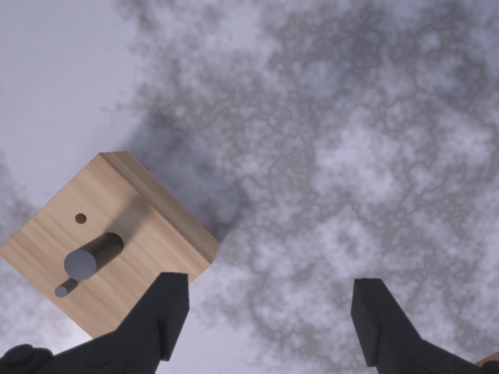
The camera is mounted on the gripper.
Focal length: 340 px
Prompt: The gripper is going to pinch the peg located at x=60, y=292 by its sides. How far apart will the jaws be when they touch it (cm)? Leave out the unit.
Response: 0.5

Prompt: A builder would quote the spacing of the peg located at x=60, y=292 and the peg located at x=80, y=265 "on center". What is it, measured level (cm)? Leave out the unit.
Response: 2.5

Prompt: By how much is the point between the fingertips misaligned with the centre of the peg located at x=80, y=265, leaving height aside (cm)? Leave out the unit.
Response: 6.8

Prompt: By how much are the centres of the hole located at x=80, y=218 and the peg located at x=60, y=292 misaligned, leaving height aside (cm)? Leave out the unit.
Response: 3.0

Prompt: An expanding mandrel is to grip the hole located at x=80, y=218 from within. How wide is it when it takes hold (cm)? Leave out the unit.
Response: 0.5

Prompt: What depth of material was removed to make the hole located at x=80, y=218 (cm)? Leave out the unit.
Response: 0.8

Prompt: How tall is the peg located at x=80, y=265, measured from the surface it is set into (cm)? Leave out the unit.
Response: 2.5

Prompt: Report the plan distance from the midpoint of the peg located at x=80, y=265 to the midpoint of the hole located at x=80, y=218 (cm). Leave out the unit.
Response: 1.7

